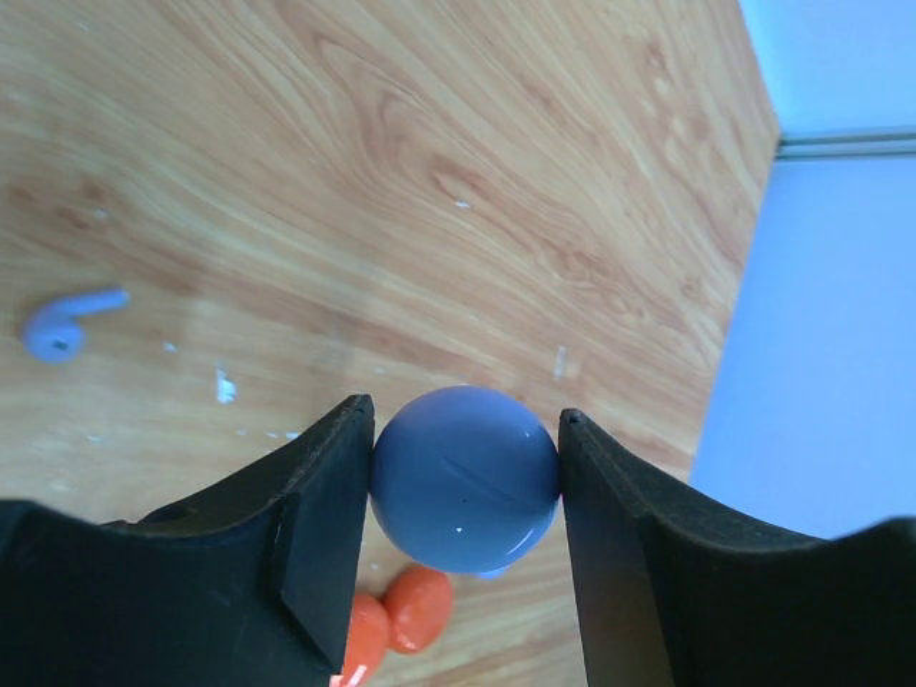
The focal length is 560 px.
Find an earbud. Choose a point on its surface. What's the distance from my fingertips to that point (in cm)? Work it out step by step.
Where the fingertips would meet: at (464, 418), depth ≈ 14.9 cm
Earbud: at (52, 332), depth ≈ 17.0 cm
Forward = object depth − fingertip depth = 17.0 − 14.9 = 2.1 cm
Right of the fingertips ≈ -12.7 cm
Down from the fingertips ≈ -2.3 cm
Total distance = √(forward² + right² + down²) = √(2.1² + (-12.7)² + (-2.3)²) = 13.1 cm
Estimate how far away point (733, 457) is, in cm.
76.3
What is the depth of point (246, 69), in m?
0.211
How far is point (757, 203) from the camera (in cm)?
71.4
